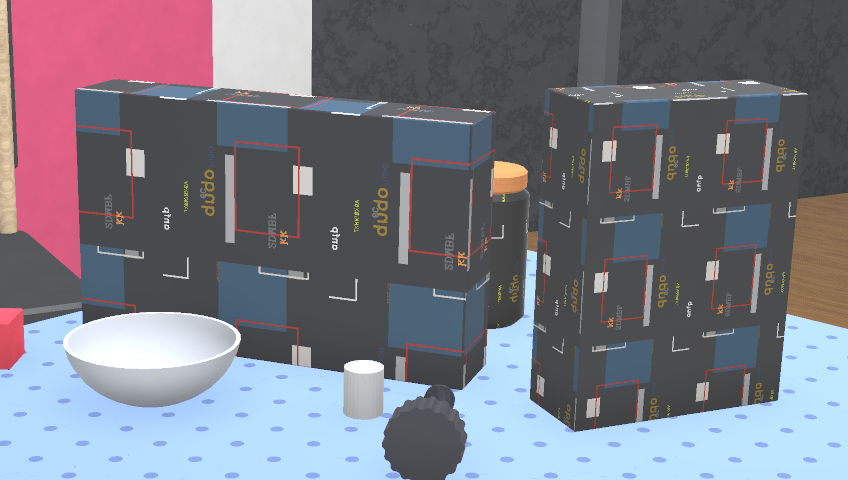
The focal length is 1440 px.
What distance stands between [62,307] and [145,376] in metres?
1.006

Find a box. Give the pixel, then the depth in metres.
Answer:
(664, 248), 0.917 metres

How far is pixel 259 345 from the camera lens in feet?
3.395

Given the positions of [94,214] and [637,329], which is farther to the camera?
[94,214]

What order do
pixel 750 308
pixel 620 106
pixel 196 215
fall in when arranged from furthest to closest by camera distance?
pixel 196 215 → pixel 750 308 → pixel 620 106

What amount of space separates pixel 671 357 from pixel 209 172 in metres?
0.344

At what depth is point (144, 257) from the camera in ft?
3.442

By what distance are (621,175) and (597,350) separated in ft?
0.372

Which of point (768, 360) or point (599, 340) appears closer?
point (599, 340)

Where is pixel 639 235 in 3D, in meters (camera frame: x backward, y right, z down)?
(-0.907, 0.135, -0.003)

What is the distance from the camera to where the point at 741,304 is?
954 millimetres

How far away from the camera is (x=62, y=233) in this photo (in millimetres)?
2788

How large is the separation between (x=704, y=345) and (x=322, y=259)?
266 millimetres

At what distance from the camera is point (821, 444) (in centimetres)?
91.7

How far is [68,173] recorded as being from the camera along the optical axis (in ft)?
9.094

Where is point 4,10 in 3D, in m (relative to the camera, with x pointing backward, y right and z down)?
(-2.121, -0.617, -0.337)

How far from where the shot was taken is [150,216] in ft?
3.409

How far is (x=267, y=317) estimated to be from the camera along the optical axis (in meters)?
1.027
